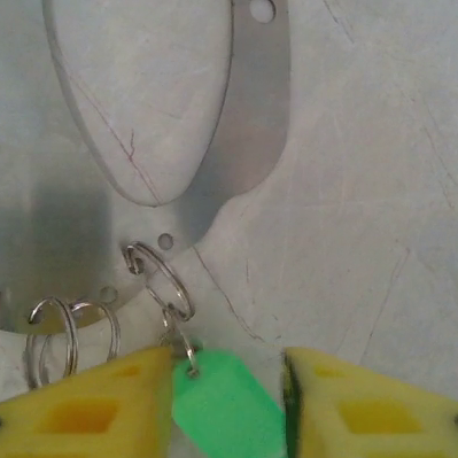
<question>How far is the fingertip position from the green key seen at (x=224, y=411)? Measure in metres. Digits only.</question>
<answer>0.018</answer>
